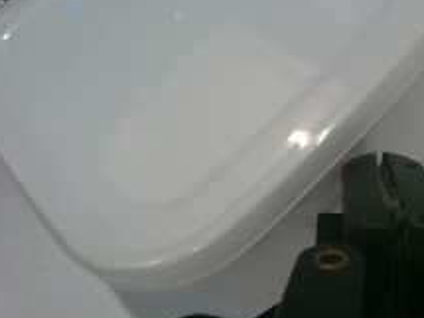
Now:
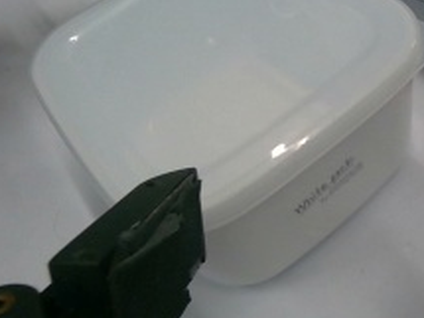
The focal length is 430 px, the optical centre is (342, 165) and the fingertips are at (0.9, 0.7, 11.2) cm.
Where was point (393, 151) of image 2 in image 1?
[423, 127]
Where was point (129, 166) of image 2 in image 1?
[94, 203]
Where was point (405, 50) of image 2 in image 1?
out of view
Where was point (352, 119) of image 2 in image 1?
[380, 99]
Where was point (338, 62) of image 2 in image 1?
[350, 24]
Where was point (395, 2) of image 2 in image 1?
out of view
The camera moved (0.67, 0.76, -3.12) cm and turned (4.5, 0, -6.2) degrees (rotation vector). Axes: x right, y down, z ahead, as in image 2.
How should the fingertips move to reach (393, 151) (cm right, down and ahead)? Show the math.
Match in image 1: (423, 127)
Lens distortion: small
Corrected for the turn = (423, 127) rotated by (-4.5, 0, 6.2) degrees = (425, 170)
Shift in x = 425 − 393 = 32 px
Pixels from centre = 425 − 342 = 83 px
Depth = (focal length × move right − pixels from centre × move ahead) / shift = (430 × 0.67 − 83 × (-3.12)) / 32 = (288.1 − (-258.96)) / 32 = 547.06 / 32 = 17.1 cm
Right of the camera = (x − centre x) × depth / focal length = (393 − 342) × 17.1 / 430 = 2.0 cm
Down from the camera = (y − centre y) × depth / focal length = (151 − 165) × 17.1 / 430 = -0.6 cm
From the fingertips = (right, down, depth) − fingertips = (2.0, -0.6, 17.1) − (0.9, 0.7, 11.2) = (1.1, -1.3, 5.9) cm
Would closing now pinch that exact spot? no
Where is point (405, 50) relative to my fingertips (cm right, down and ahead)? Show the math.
Match in image 1: out of view, so can't triangulate
Depth ≈ 13.6 cm
Right of the camera = (x − centre x) × depth / focal length = (405 − 342) × 13.6 / 430 = 2.0 cm
Down from the camera = (y − centre y) × depth / focal length = (50 − 165) × 13.6 / 430 = -3.6 cm
From the fingertips = (right, down, depth) − fingertips = (2.0, -3.6, 13.6) − (0.9, 0.7, 11.2) = (1.1, -4.3, 2.4) cm
Would closing now pinch that exact spot? no
